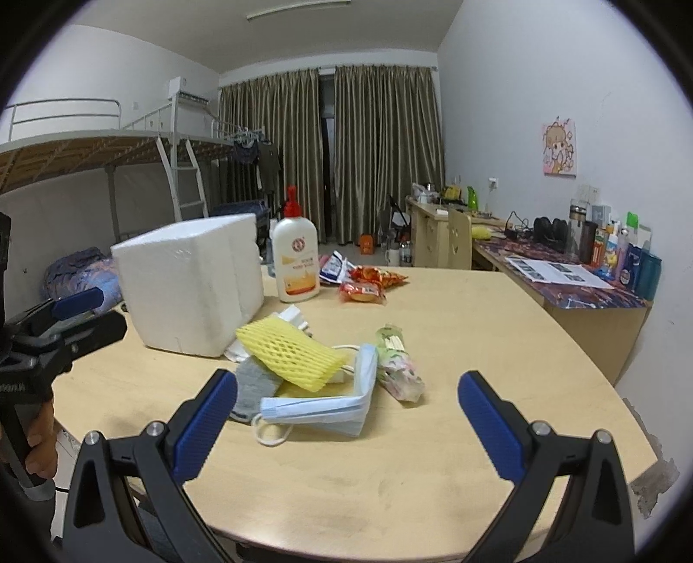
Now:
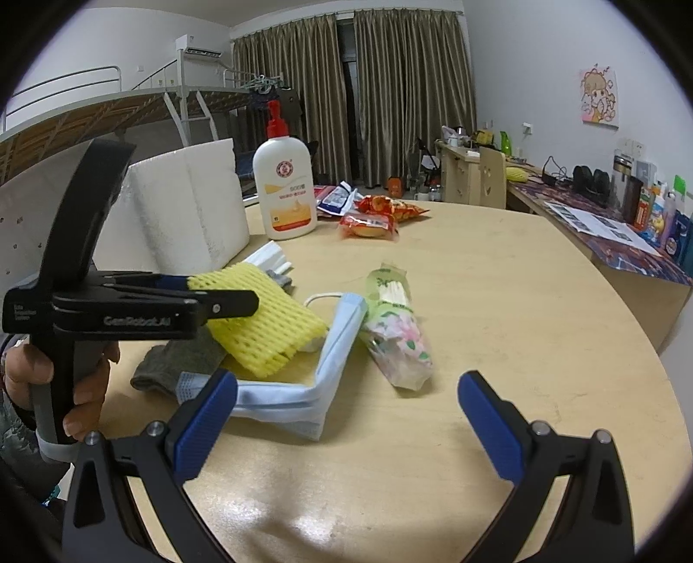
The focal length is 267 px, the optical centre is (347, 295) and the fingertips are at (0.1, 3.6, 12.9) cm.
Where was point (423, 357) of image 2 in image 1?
[418, 380]
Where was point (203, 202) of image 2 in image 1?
[238, 269]
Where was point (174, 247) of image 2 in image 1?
[221, 306]
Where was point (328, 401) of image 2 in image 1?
[368, 406]
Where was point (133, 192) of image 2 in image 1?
[193, 258]
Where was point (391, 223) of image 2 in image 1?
[380, 290]
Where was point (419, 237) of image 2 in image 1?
[402, 300]
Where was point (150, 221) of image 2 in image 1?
[205, 282]
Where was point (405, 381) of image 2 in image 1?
[408, 396]
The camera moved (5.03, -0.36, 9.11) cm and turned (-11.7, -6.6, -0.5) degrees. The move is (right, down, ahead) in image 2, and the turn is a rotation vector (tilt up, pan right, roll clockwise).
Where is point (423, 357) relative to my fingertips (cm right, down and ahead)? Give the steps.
Same point in image 1: (418, 380)
Lens distortion: too large to triangulate
Depth by eye ≈ 14.3 cm
Right of the camera ≈ 4.3 cm
Down from the camera ≈ 3.5 cm
Offset = (right, down, depth) - fingertips = (4.3, 3.5, 14.3) - (0.1, 3.6, 12.9) = (4.2, -0.1, 1.4) cm
Between the fingers? maybe
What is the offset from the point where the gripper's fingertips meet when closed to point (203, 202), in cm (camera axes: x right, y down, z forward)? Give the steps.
Same point in image 1: (238, 269)
Lens distortion: too large to triangulate
Depth by eye ≈ 25.1 cm
Right of the camera ≈ -15.9 cm
Down from the camera ≈ -10.3 cm
Offset = (right, down, depth) - fingertips = (-15.9, -10.3, 25.1) - (0.1, 3.6, 12.9) = (-16.0, -13.9, 12.2) cm
Between the fingers? no
